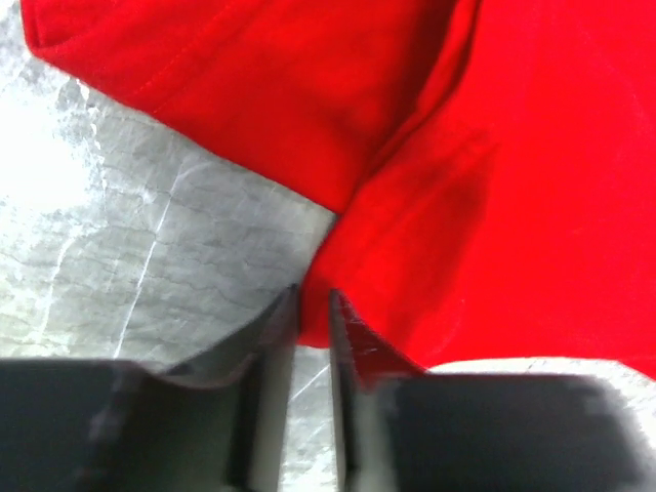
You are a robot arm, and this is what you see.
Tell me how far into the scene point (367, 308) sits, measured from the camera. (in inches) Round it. The camera is 6 inches from point (367, 308).
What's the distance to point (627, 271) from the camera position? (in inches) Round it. It's about 8 inches away.
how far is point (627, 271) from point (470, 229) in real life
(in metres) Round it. ~0.12 metres
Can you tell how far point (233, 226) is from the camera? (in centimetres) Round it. The camera is 13 centimetres from point (233, 226).
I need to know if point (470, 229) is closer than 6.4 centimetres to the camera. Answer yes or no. no
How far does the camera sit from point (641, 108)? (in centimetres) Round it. The depth is 16 centimetres.
